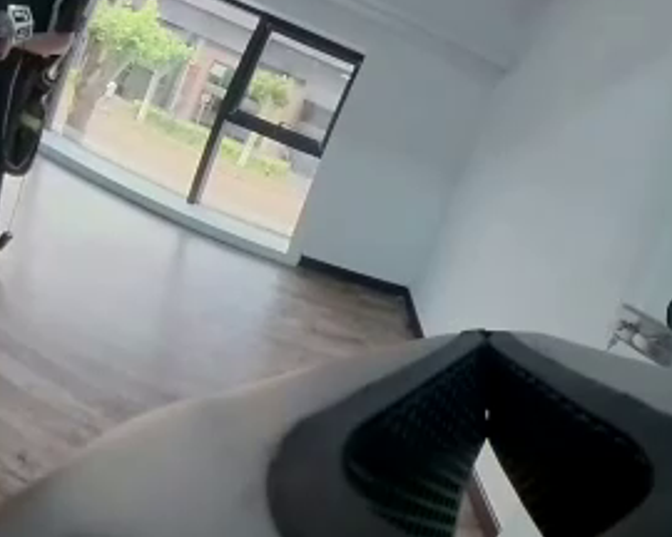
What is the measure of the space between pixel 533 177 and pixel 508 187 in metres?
0.261

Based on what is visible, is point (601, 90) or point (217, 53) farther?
point (217, 53)

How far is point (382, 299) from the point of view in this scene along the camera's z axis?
303.3cm

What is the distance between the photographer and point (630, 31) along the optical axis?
948 mm

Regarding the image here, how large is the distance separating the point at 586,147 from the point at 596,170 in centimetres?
15.3

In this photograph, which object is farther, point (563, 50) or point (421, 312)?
point (421, 312)

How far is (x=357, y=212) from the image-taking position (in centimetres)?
295.8

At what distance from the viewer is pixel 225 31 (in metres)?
2.862

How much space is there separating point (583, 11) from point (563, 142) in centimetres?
91.4

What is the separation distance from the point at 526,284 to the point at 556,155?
594mm

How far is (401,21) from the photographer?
2.288 metres

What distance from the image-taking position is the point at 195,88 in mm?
3045

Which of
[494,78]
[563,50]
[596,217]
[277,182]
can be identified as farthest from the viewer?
[277,182]

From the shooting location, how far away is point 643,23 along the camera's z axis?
87.4 centimetres

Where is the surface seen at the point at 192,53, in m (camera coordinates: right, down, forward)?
(-1.322, -1.681, 2.948)

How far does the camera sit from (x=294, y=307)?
2.582 meters

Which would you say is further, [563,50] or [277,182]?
[277,182]

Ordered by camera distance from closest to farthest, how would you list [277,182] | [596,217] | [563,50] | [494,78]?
[596,217]
[563,50]
[494,78]
[277,182]

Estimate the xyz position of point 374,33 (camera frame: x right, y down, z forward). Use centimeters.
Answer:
(19.0, -177.1, 253.1)

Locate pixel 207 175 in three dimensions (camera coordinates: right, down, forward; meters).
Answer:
(-1.107, -0.733, 3.274)

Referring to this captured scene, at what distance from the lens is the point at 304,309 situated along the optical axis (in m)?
2.593

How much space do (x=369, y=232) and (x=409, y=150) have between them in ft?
2.343

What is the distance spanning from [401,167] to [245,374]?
70.45 inches
